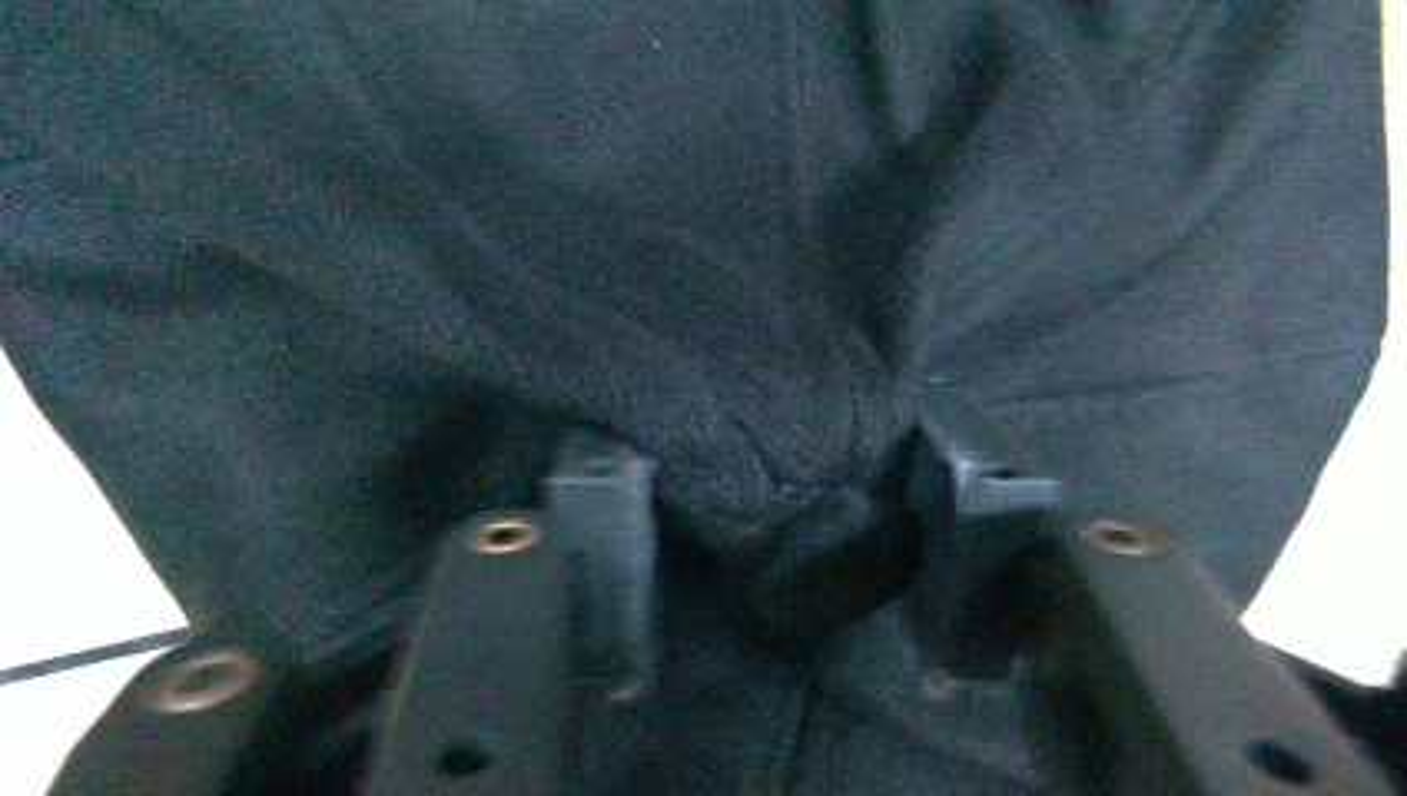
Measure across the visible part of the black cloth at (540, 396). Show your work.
Real size ≈ 24.4 cm
Edges: (34, 396), (1358, 396)
Size in pixels = 1358 - 34 = 1324 px
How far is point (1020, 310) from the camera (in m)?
0.13
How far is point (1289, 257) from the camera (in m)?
0.15
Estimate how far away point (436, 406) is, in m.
0.10
